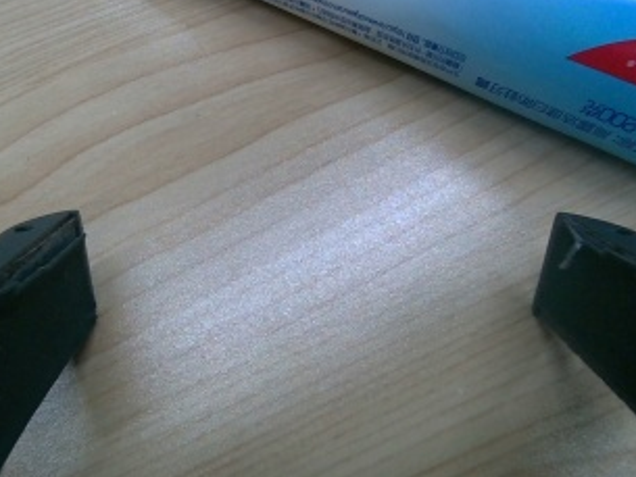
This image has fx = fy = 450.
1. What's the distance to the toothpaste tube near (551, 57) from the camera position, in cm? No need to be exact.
10 cm
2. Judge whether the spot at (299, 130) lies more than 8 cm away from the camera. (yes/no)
Yes
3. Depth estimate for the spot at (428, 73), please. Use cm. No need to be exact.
13 cm
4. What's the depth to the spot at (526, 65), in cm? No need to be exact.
10 cm
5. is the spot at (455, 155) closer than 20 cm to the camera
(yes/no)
Yes
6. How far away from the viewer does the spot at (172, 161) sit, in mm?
109 mm
